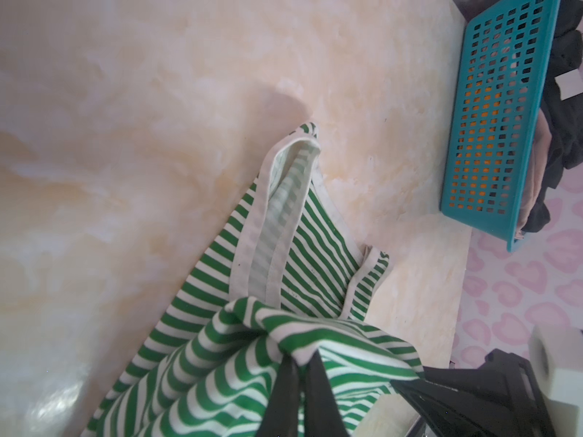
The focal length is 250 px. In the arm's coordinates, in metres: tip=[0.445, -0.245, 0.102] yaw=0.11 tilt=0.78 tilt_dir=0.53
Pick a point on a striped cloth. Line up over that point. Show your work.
Striped cloth: at (273, 296)
Going straight down, the gripper lands at: (210, 286)
Error right in the image ≈ 0.041 m
Error up in the image ≈ -0.017 m
Image right, in the arm's axes = (cos(yaw), sin(yaw)) = (cos(0.11), sin(0.11)) = (0.994, 0.110)
Image up, in the arm's axes = (-sin(yaw), cos(yaw)) = (-0.110, 0.994)
Move = error right × image right + error up × image up = 0.041 × (0.994, 0.110) + (-0.017) × (-0.110, 0.994) = (0.043, -0.012) m
New position = tip + move = (0.445, -0.245) + (0.043, -0.012) = (0.488, -0.257) m
Length of the move = √(0.043² + (-0.012)²) = 0.045 m
Already lined up (within 0.02 m)? 0.045 ≥ 0.02, so no
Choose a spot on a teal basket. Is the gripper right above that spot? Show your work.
Teal basket: at (507, 44)
Going straight down, the gripper lands at: (210, 286)
Error right in the image ≈ 0.379 m
Error up in the image ≈ 0.221 m
Image right, in the arm's axes = (cos(yaw), sin(yaw)) = (cos(0.11), sin(0.11)) = (0.994, 0.110)
Image up, in the arm's axes = (-sin(yaw), cos(yaw)) = (-0.110, 0.994)
Move = error right × image right + error up × image up = 0.379 × (0.994, 0.110) + 0.221 × (-0.110, 0.994) = (0.352, 0.261) m
New position = tip + move = (0.445, -0.245) + (0.352, 0.261) = (0.797, 0.016) m
Length of the move = √(0.352² + 0.261²) = 0.438 m
Lined up (within 0.02 m)? 0.438 ≥ 0.02, so no
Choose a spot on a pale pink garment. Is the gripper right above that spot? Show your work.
Pale pink garment: at (543, 137)
Going straight down, the gripper lands at: (210, 286)
Error right in the image ≈ 0.366 m
Error up in the image ≈ 0.105 m
Image right, in the arm's axes = (cos(yaw), sin(yaw)) = (cos(0.11), sin(0.11)) = (0.994, 0.110)
Image up, in the arm's axes = (-sin(yaw), cos(yaw)) = (-0.110, 0.994)
Move = error right × image right + error up × image up = 0.366 × (0.994, 0.110) + 0.105 × (-0.110, 0.994) = (0.352, 0.145) m
New position = tip + move = (0.445, -0.245) + (0.352, 0.145) = (0.797, -0.100) m
Length of the move = √(0.352² + 0.145²) = 0.381 m
Lined up (within 0.02 m)? 0.381 ≥ 0.02, so no
